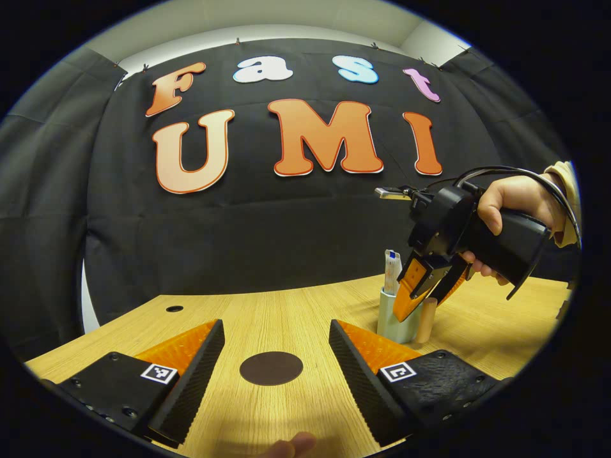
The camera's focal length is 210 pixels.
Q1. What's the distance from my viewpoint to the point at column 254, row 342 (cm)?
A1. 31.3 centimetres

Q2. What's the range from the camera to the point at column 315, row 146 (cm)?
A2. 60.6 centimetres

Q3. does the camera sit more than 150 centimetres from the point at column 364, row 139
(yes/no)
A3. no

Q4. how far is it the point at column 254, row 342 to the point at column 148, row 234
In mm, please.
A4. 539 millimetres

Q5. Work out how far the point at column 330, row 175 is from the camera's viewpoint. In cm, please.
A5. 62.4 centimetres

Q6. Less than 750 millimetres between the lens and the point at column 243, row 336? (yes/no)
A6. yes

